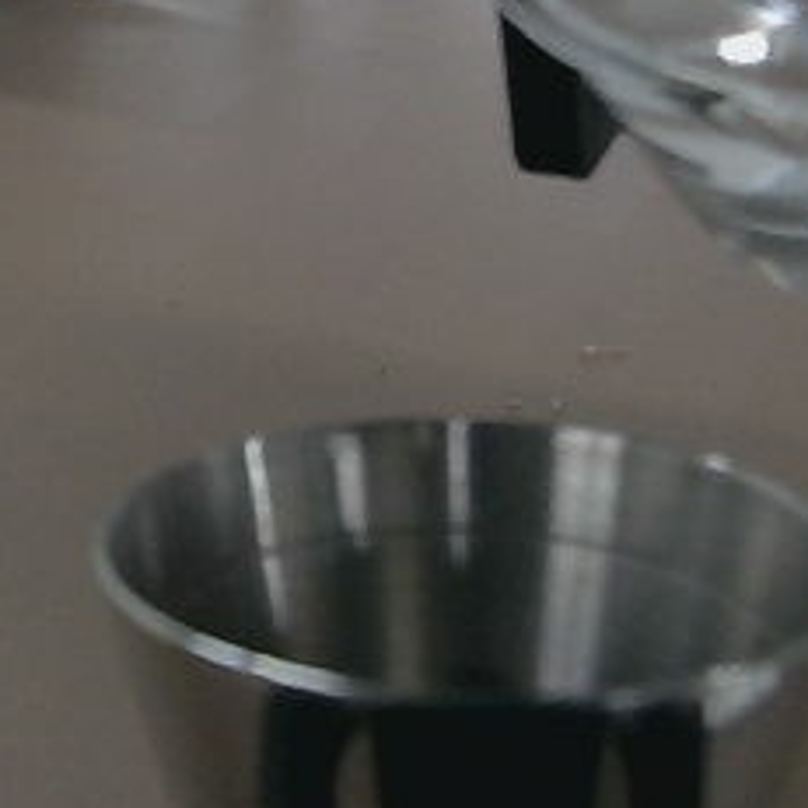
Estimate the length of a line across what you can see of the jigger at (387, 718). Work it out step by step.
True span ≈ 4.6 cm
Opposite edges: (148, 718), (799, 718)
Span in pixels = 799 − 148 = 651 px
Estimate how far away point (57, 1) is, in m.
1.090
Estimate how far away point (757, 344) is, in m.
0.635
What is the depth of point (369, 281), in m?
0.680
